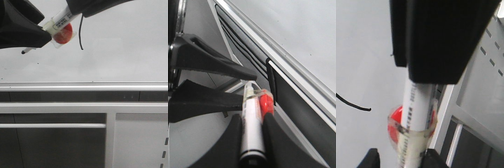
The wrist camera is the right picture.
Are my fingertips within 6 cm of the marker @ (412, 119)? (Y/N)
Y.

